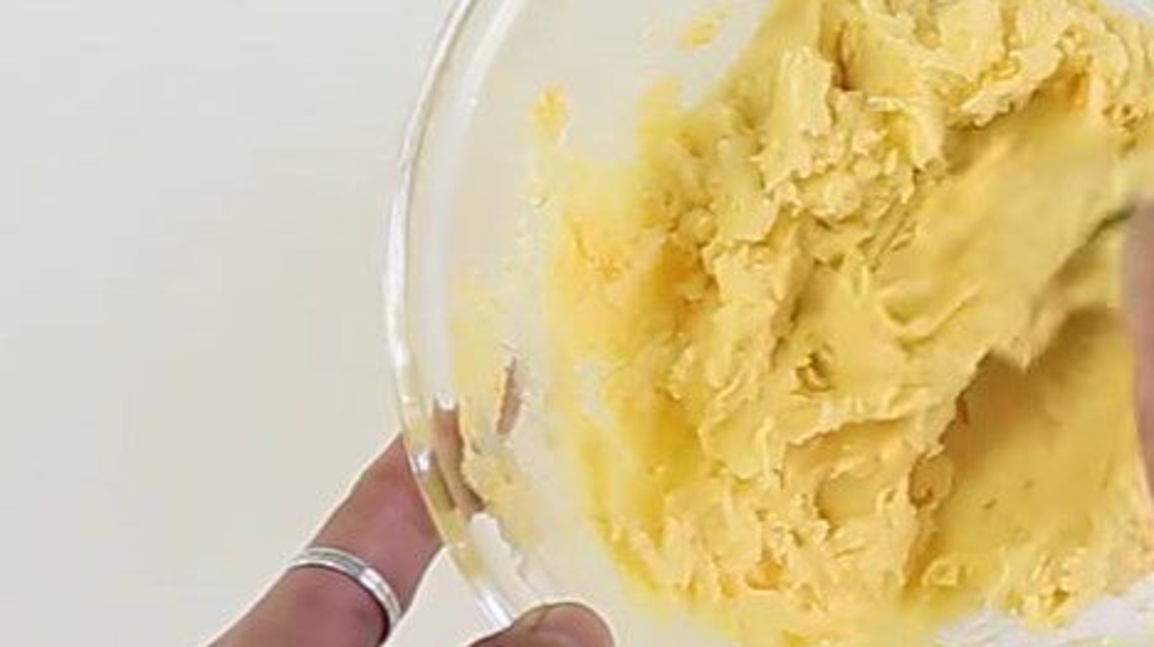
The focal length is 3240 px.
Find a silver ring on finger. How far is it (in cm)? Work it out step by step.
Pixel: (357, 579)
Endpoints: (310, 549), (404, 616)
Span in the image = √((404 - 310)² + (616 - 549)²) = 115 px
Real span ≈ 2.1 cm
Distance = focal length × real span / span in the image = 3240 × 2.1 / 115 = 59.2 cm
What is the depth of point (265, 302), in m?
0.661
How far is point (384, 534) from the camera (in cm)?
60.8
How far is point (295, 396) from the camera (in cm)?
66.0
